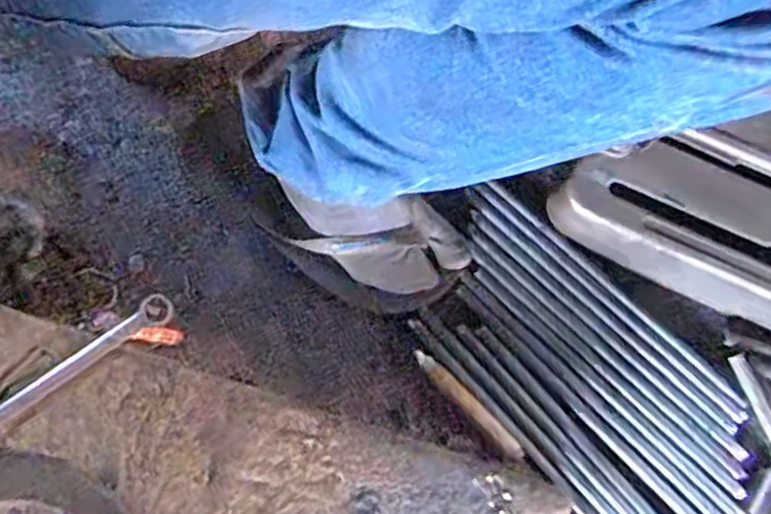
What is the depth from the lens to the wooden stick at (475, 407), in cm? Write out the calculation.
Edge pixels: (414, 350), (521, 460)
Actual size parallel to the image plane ~ 13.1 cm
Size in the image = sqrt((521 - 414)**2 + (460 - 350)**2) = 153 px
Focal length ~ 680 px
Distance = focal length * actual size / size in the image = 680 * 13.1 / 153 = 58.2 cm
